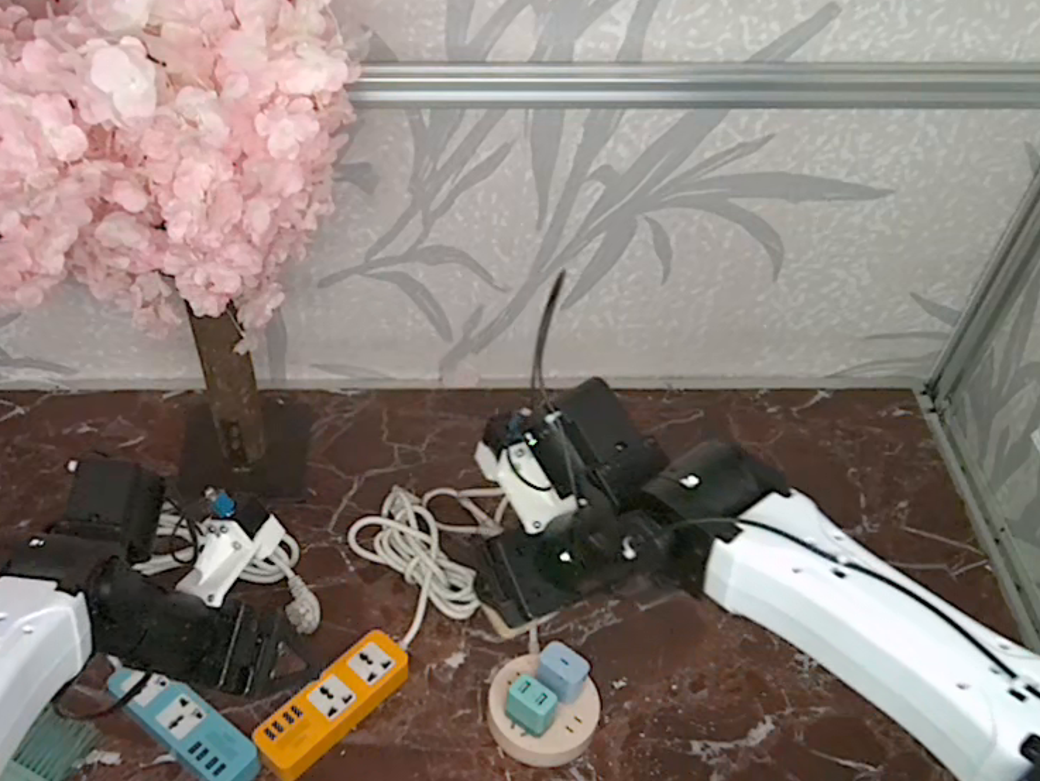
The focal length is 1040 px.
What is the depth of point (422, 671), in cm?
99.3
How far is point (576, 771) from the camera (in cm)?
92.9
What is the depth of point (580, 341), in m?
1.228
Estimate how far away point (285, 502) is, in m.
1.144
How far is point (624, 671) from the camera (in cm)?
100.1
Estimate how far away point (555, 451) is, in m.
0.658
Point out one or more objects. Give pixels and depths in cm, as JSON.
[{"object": "round pink power socket", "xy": [575, 728], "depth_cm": 92.8}, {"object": "blue charger plug", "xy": [562, 672], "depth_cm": 92.2}, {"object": "teal charger plug", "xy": [527, 706], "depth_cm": 89.4}]
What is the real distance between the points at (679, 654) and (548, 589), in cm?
33.1
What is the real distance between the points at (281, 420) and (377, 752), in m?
0.424
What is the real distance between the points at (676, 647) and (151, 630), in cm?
54.1
